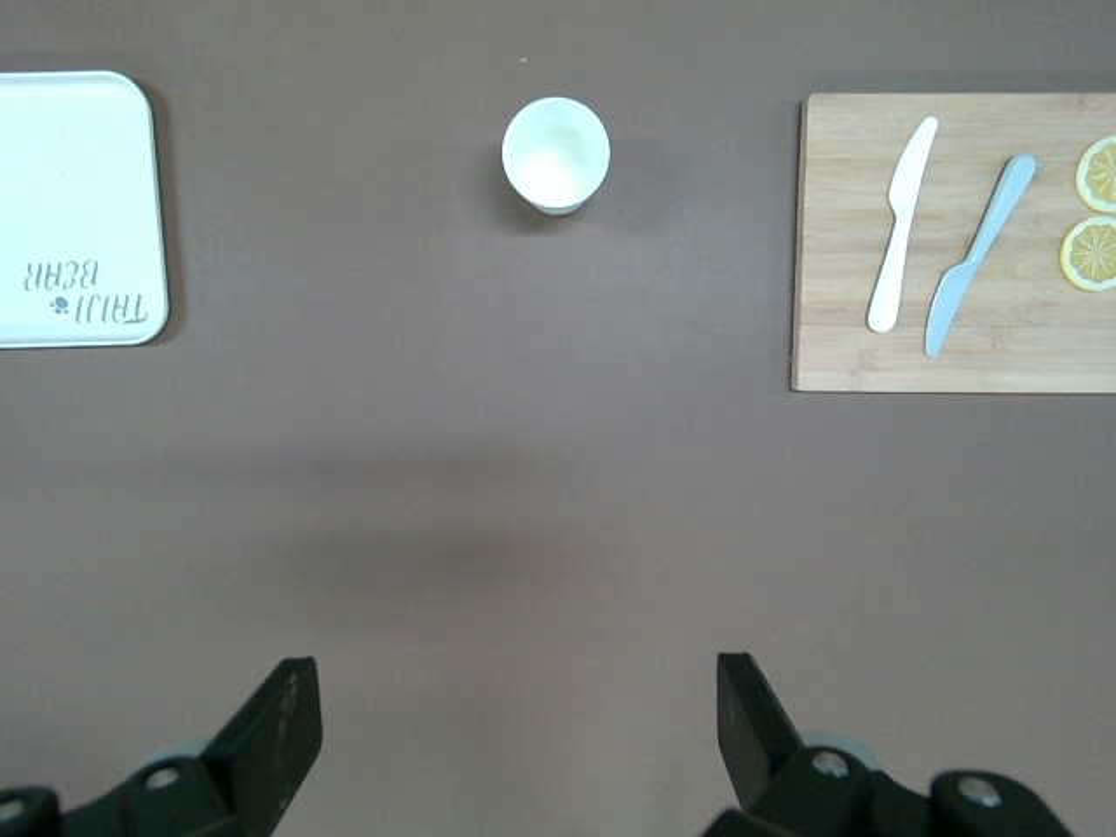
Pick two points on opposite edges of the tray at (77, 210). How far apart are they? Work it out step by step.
True size ≈ 22.3 cm
Edges: (85, 72), (85, 346)
Apparent size = 346 - 72 = 274 px
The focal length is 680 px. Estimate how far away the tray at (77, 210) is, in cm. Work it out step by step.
Depth = focal length · true size / apparent size = 680 · 22.3 / 274 = 55.3 cm
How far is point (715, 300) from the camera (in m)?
0.565
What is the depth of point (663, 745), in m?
0.607
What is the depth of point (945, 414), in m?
0.572
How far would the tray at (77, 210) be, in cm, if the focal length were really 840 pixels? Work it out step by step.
Depth = focal length · true size / apparent size = 840 · 22.3 / 274 = 68.4 cm
